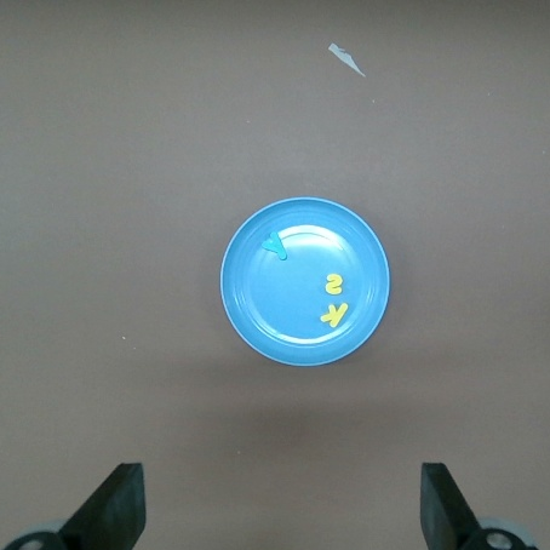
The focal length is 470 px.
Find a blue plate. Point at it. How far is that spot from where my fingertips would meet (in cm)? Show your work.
Where the fingertips would meet: pixel (284, 473), depth ≈ 16.4 cm
Blue plate: pixel (305, 281), depth ≈ 56.6 cm
Ahead = object depth - fingertip depth = 56.6 - 16.4 = 40.2 cm
Right of the fingertips ≈ 0.1 cm
Down from the fingertips ≈ -8.0 cm
Straight-line distance = sqrt(ahead^2 + right^2 + down^2) = sqrt(40.2^2 + 0.1^2 + (-8.0)^2) = 41.0 cm
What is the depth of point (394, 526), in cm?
59.8
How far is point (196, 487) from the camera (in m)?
0.593
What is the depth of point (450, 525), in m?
0.116
